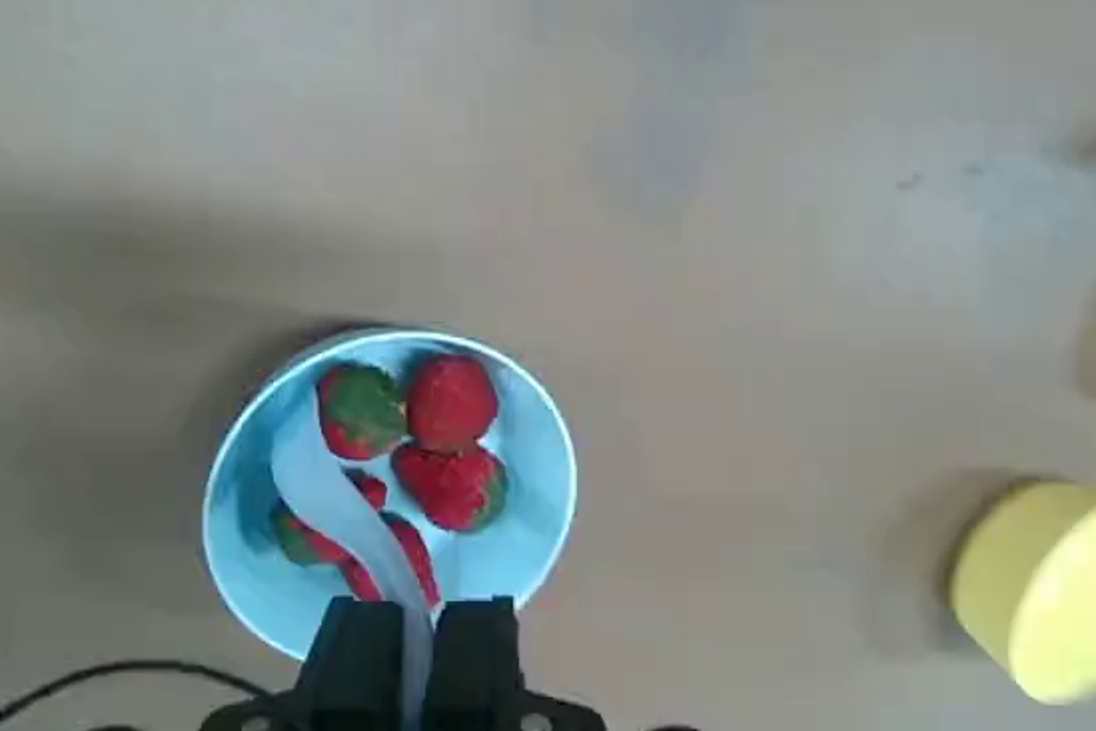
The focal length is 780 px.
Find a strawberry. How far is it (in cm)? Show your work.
Location: (448, 404)
Opposite edges: (408, 402), (498, 402)
Size in the image = 498 - 408 = 90 px
Physical size ≈ 2.9 cm
Distance from the camera = focal length × physical size / size in the image = 780 × 2.9 / 90 = 25.1 cm
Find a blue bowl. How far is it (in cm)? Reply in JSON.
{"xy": [536, 516], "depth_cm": 27.1}
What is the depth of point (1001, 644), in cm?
38.5
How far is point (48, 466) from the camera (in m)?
0.250
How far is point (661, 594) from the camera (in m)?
0.355
